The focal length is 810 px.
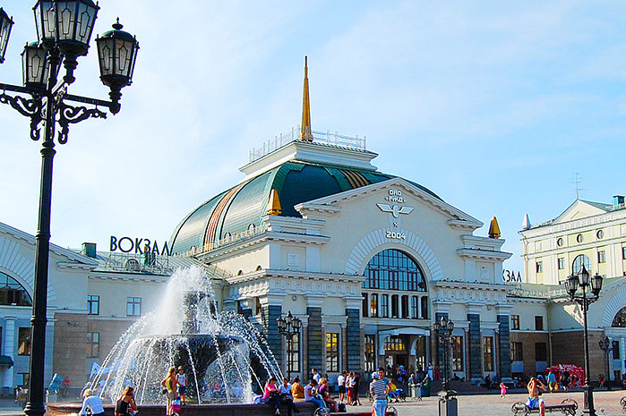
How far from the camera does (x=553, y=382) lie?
170 feet

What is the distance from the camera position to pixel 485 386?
183 ft

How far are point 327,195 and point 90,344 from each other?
1926 cm

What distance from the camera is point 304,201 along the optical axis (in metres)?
57.2

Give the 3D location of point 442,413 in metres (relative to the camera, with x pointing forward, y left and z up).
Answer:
(23.79, -3.88, -6.16)

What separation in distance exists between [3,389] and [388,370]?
24.6 metres

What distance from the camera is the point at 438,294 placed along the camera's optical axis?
192 ft

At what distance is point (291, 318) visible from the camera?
40.9m

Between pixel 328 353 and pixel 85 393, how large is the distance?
106 feet

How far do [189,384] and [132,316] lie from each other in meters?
26.5

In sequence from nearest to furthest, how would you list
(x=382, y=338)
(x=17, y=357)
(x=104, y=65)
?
(x=104, y=65) < (x=17, y=357) < (x=382, y=338)

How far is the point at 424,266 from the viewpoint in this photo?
58.7 metres

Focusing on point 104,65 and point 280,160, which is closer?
point 104,65

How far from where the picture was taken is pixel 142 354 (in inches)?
1101

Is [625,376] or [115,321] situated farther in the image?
[625,376]

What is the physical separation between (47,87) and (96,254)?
5262 cm

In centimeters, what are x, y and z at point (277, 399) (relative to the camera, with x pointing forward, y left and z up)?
(2516, 112, -601)

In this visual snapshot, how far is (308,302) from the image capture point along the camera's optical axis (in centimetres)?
5326

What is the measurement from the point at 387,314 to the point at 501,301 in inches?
386

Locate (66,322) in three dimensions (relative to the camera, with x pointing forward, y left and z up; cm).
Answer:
(4756, 1438, -672)

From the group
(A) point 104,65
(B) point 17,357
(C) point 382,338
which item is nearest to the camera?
(A) point 104,65

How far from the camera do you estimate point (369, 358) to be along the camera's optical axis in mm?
55911
